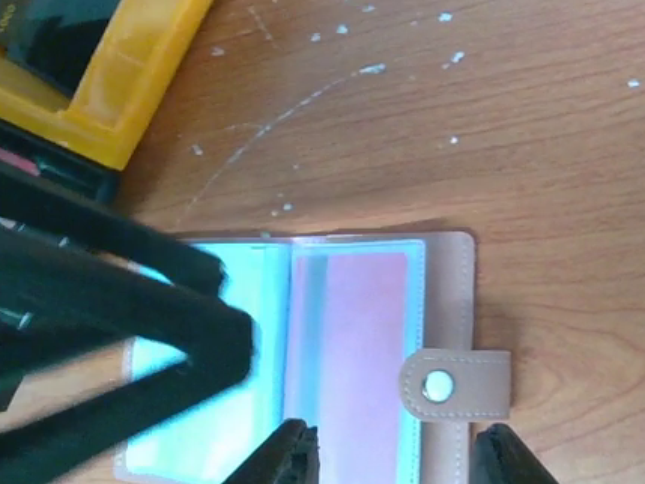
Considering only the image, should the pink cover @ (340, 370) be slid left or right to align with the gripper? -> right
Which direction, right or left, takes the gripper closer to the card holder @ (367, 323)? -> left
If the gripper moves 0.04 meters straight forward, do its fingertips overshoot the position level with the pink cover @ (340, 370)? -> no
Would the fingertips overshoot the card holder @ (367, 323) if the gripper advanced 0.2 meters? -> yes
